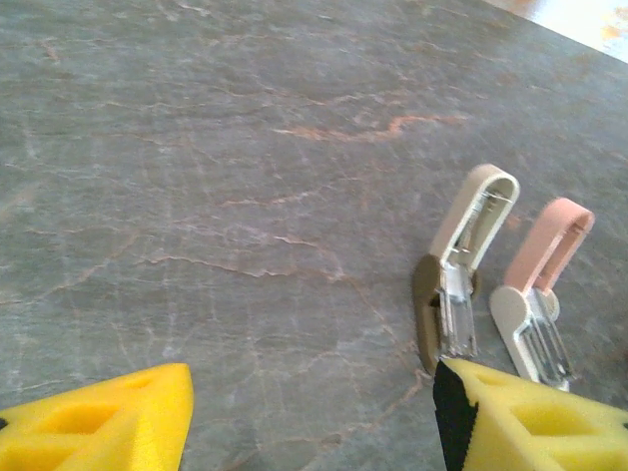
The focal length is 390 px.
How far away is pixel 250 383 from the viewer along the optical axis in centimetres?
17.1

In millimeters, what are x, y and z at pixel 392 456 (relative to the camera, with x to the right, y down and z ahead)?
(36, 101, 178)

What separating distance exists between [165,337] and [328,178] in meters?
0.135

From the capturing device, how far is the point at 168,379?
8.1 centimetres

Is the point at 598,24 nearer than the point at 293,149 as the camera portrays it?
No

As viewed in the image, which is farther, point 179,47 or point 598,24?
point 598,24

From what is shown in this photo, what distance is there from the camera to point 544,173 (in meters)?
0.341

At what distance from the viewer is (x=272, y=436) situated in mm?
164

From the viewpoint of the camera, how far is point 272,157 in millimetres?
239

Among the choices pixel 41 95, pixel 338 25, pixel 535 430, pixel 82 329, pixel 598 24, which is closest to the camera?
pixel 535 430

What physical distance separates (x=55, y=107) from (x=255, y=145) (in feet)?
0.352

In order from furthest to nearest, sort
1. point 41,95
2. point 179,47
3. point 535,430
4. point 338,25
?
point 338,25
point 179,47
point 41,95
point 535,430

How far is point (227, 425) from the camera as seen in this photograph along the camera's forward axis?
16.0cm

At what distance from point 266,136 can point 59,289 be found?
0.466 ft

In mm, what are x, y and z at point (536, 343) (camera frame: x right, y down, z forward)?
(125, 61, 221)

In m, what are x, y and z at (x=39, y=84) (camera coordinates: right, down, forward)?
(-0.147, -0.081, 0.206)

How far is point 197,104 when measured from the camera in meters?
0.238

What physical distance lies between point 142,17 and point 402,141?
0.652 ft

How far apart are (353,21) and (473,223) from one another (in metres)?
0.238

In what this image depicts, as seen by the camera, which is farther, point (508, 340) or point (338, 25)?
point (338, 25)

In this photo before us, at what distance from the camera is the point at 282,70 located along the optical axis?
28.3 centimetres

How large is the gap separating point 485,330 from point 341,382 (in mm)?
101

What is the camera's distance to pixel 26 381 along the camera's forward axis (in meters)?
0.143
